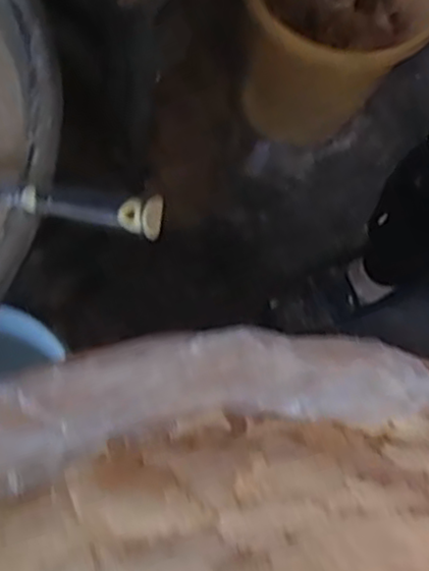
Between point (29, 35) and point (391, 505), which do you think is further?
point (29, 35)

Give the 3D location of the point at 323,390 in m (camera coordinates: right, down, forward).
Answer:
(0.075, 0.073, 0.494)

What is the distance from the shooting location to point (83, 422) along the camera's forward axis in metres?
0.462

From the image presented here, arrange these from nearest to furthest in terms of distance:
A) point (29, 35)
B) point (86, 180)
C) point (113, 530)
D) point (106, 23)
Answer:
point (113, 530) < point (29, 35) < point (106, 23) < point (86, 180)

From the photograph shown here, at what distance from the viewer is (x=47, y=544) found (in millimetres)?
456

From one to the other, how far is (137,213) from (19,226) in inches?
4.81

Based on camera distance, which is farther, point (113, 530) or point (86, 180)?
point (86, 180)

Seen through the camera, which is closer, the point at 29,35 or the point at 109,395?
the point at 109,395

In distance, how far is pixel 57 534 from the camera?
45.8 cm

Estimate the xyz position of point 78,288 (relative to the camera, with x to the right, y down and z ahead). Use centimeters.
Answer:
(-18.0, 0.4, 92.3)

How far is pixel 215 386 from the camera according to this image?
1.617 ft

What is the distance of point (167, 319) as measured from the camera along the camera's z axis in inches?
37.98

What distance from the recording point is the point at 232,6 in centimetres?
92.1

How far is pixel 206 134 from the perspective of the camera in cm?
100.2

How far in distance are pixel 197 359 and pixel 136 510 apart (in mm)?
109

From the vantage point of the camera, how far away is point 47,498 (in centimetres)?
47.4

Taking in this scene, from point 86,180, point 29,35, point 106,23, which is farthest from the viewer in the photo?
point 86,180

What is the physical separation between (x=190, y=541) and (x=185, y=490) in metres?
0.033

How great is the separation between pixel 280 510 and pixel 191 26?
635 mm

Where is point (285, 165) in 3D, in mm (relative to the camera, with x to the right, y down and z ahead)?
(104, -176, 1045)

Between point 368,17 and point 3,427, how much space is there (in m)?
0.722

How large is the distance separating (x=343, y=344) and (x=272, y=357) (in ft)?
0.171

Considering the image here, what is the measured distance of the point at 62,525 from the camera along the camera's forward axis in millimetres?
460
